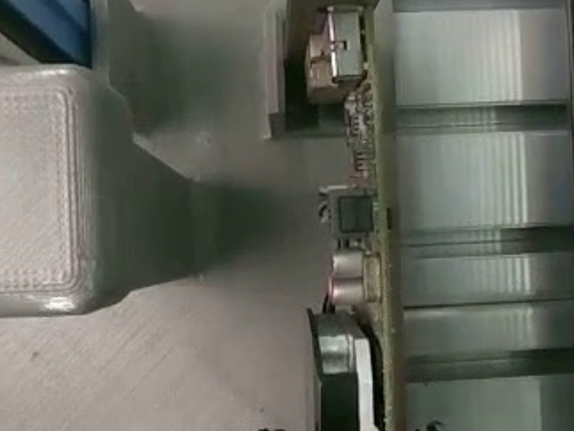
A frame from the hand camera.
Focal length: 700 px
How far is the surface at (516,243) from me, looking through this camera (cm)? Use a full sentence. The camera's distance to the surface at (516,243) comes out to 22.3 cm.
Would you say the surface at (476,389) is behind the surface at (47,136), depth-wise, from the camera's view? (Y/N) Y
Taking 50 cm as the threshold, is the surface at (186,383) beyond it from the camera? (Y/N) N
